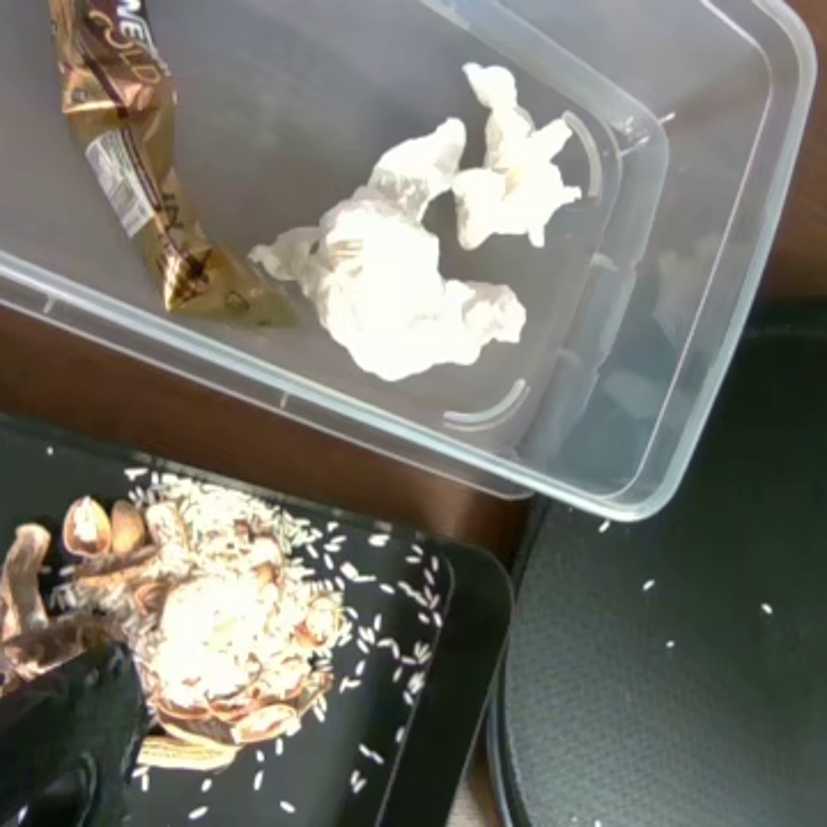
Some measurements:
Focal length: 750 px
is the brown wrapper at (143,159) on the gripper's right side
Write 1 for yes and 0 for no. 0
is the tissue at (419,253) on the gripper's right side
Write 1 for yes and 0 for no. 0
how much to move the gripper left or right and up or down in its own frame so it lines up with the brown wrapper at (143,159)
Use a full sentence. The sideways and vertical offset from the gripper's axis to the brown wrapper at (143,159) is 11.7 cm to the left and 4.1 cm up.
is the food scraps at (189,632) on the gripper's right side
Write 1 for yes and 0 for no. 0
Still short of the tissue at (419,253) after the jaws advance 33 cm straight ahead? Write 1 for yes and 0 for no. 0
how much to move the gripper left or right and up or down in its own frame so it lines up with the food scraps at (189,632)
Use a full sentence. In the gripper frame, pointing the fingers straight at the food scraps at (189,632) calls for a shift of 11.5 cm to the left and 11.5 cm down.
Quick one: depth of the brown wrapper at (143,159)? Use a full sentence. The brown wrapper at (143,159) sits 23.7 cm from the camera.
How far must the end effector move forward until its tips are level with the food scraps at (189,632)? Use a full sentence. In the gripper's forward direction, the gap from the tips to the food scraps at (189,632) measures 13.4 cm.
